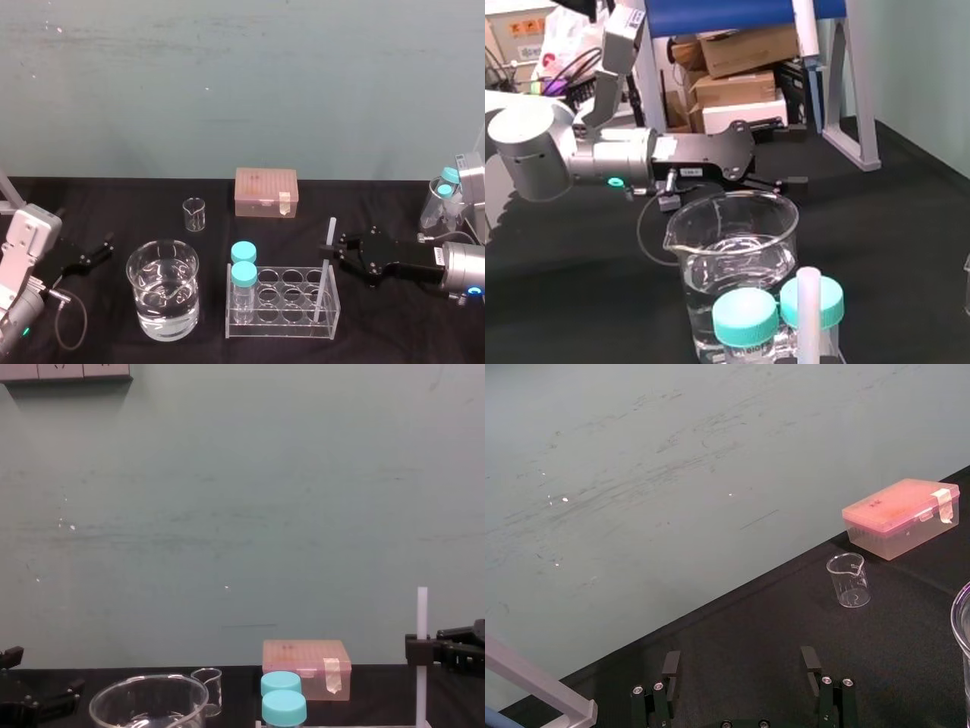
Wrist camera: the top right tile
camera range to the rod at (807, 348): 15 cm.
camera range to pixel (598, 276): 55 cm.
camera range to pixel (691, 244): 40 cm.
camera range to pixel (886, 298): 45 cm.
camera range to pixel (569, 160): 51 cm.
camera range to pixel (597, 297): 52 cm.
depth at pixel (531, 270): 58 cm.
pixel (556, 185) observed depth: 52 cm.
